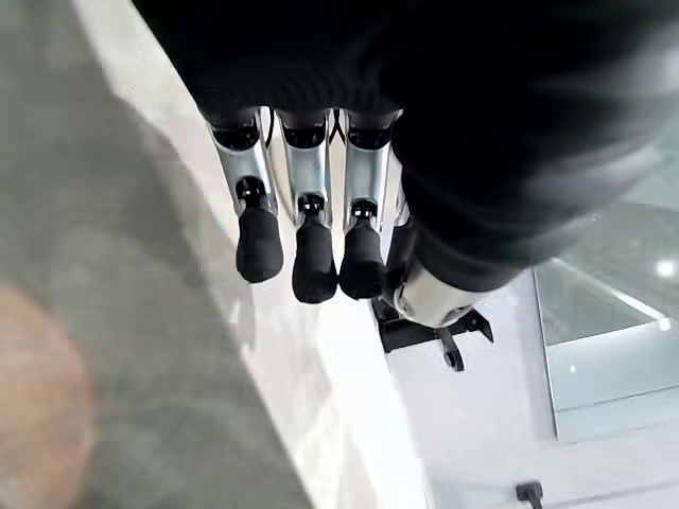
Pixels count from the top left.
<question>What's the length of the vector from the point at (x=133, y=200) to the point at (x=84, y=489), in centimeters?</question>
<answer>Around 8 cm.</answer>
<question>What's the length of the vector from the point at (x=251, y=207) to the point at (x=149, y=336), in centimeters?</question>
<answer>Around 6 cm.</answer>
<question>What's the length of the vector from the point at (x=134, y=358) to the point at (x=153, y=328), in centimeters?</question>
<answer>Around 1 cm.</answer>
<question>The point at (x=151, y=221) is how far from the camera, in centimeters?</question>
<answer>Around 11 cm.</answer>
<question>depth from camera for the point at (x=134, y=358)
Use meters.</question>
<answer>Around 0.09 m.</answer>
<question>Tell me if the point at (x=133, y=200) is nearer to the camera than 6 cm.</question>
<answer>No.</answer>
